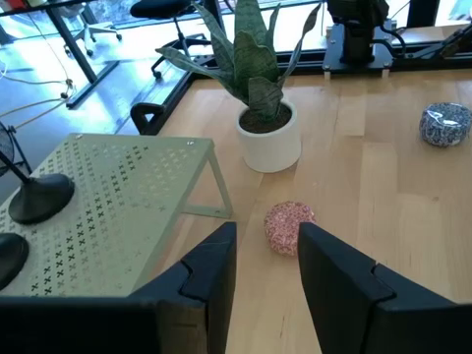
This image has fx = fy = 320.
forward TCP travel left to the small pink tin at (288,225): 23.9 cm
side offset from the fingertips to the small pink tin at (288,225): 5.0 cm to the right
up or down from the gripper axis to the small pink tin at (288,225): down
